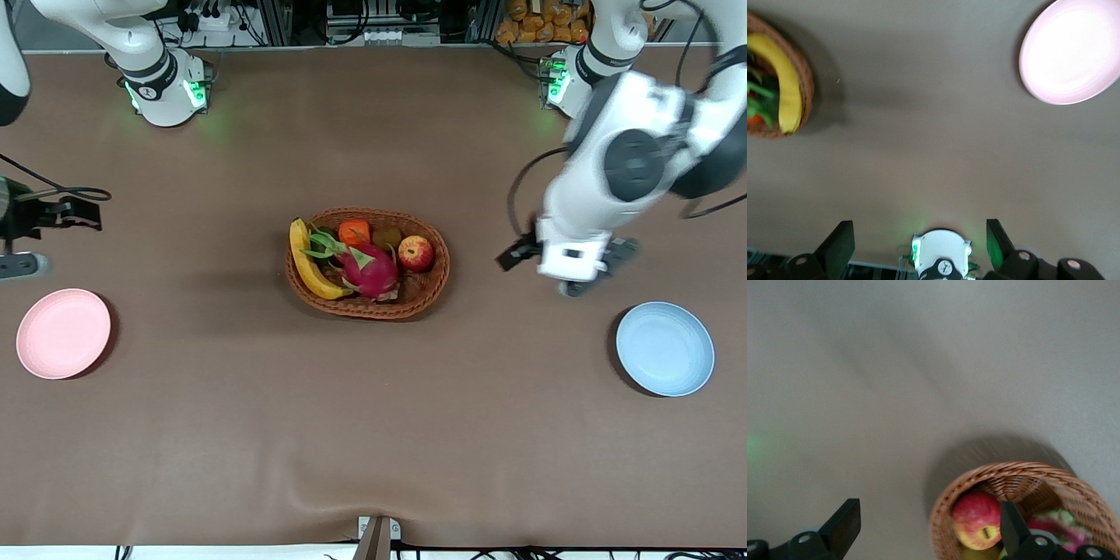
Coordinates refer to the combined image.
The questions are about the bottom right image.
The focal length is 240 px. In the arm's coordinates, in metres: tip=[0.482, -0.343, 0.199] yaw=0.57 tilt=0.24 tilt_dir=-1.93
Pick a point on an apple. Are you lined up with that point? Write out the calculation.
Apple: pixel (978, 519)
Where the gripper would land: (964, 435)
Error right in the image ≈ 0.026 m
Error up in the image ≈ -0.086 m
Image right, in the arm's axes = (cos(yaw), sin(yaw)) = (cos(0.57), sin(0.57)) = (0.842, 0.540)
Image up, in the arm's axes = (-sin(yaw), cos(yaw)) = (-0.540, 0.842)
Move = error right × image right + error up × image up = 0.026 × (0.842, 0.540) + (-0.086) × (-0.540, 0.842) = (0.068, -0.058) m
Target = tip + move = (0.482, -0.343) + (0.068, -0.058) = (0.550, -0.401) m
Length of the move = √(0.068² + (-0.058)²) = 0.089 m
Lined up (within 0.02 m)? 0.089 ≥ 0.02, so no
